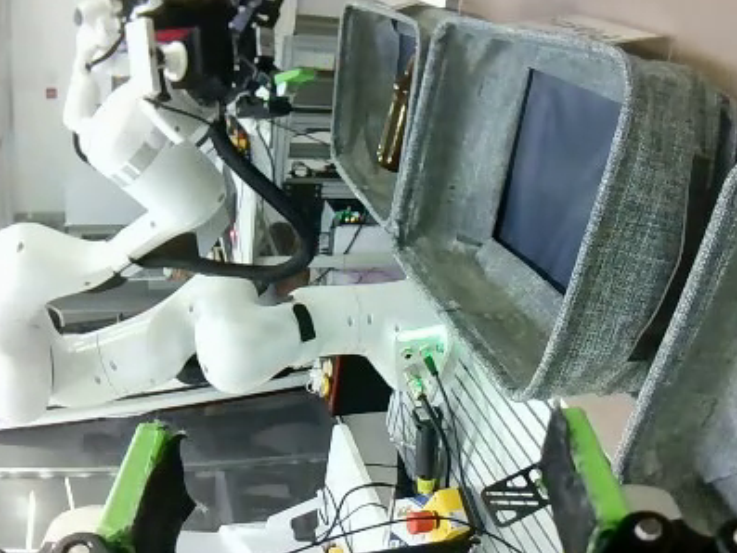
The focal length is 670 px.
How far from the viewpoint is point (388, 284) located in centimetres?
108.4

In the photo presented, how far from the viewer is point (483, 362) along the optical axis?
45.6 centimetres

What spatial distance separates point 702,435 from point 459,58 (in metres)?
0.38

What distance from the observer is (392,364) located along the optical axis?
1082 millimetres

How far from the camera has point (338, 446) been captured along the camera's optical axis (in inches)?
53.17

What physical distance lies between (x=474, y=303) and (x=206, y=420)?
4.01 metres

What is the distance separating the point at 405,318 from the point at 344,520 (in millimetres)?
443

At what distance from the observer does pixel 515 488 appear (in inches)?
28.76

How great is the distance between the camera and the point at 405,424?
120.3cm

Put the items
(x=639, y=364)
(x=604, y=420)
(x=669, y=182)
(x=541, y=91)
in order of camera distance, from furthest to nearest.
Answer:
(x=541, y=91), (x=604, y=420), (x=639, y=364), (x=669, y=182)

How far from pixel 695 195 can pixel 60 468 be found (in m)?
4.10

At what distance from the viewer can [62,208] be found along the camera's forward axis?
4.81m

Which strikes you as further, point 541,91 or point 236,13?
point 236,13

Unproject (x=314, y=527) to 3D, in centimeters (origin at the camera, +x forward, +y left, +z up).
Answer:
(132.4, 10.8, -52.0)

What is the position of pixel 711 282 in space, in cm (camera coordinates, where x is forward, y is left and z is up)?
(30.4, -17.0, -0.4)

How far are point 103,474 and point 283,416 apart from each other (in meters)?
1.27

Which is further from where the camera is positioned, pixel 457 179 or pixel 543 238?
pixel 457 179

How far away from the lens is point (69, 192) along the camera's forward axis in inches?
187.94

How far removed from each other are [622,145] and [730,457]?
20.0 cm

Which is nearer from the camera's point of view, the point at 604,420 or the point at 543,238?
the point at 604,420

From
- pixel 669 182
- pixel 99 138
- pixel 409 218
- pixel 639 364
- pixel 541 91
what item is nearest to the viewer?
pixel 669 182

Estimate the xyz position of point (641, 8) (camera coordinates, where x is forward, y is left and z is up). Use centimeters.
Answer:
(43.3, -19.9, 19.1)

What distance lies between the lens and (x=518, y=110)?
0.59 meters
